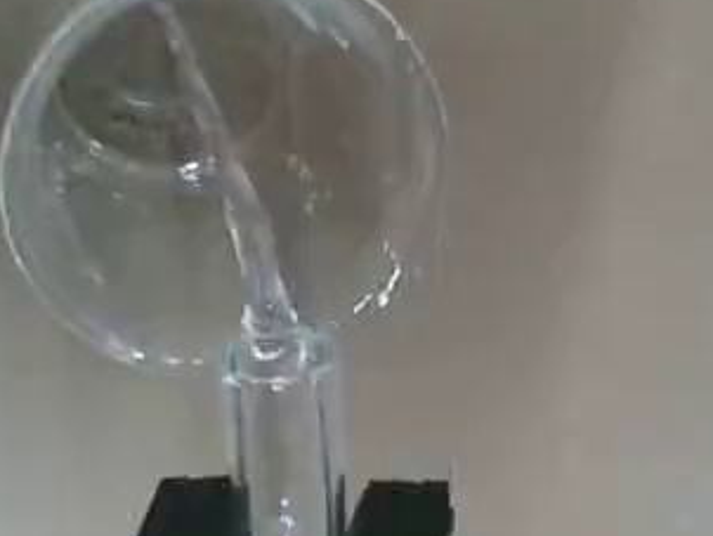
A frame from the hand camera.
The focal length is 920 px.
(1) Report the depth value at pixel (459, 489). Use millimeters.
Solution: Depth: 324 millimeters.
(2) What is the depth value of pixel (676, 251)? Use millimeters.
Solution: Around 309 millimeters.
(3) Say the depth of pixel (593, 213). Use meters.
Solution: Around 0.294 meters.
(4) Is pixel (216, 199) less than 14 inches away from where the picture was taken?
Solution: yep
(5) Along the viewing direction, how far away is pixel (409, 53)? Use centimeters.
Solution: Looks like 24.7 centimeters.
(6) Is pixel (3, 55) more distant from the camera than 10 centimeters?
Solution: yep
